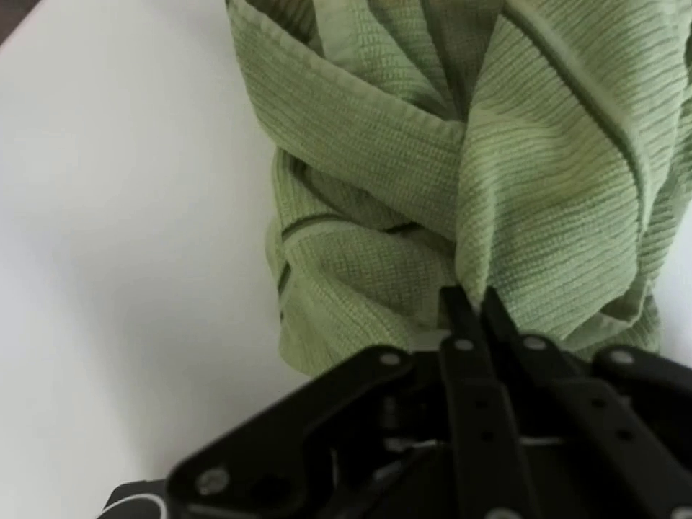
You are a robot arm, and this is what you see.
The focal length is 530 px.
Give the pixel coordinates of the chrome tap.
no chrome tap in this image

